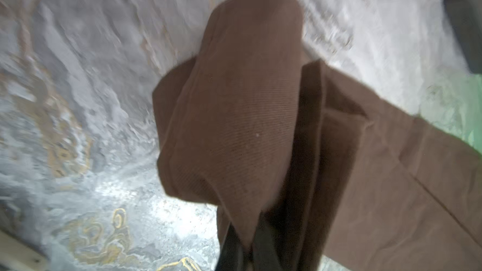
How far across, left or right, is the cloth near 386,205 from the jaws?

From here, 8.1 inches right.

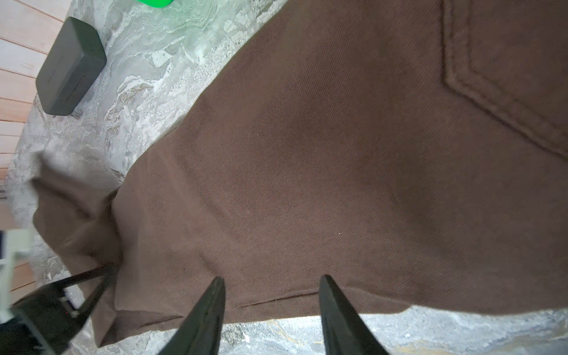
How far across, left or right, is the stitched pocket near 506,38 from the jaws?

From here, 3.8 inches right.

